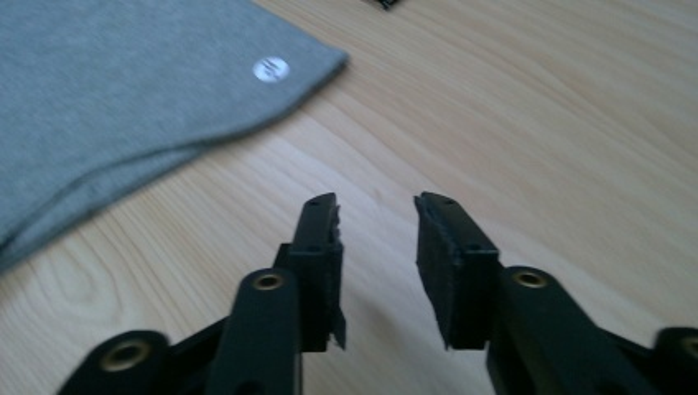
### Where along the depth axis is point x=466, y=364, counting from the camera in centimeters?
12.1 cm

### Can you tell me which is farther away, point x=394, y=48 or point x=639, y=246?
Point x=394, y=48

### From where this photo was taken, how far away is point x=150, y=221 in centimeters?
14.4 cm

